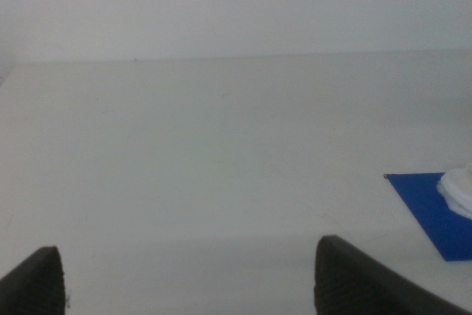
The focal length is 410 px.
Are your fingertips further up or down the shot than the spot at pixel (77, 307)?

up

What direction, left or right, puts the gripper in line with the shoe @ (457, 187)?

right

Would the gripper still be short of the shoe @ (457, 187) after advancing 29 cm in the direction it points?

no

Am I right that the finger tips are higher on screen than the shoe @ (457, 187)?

no

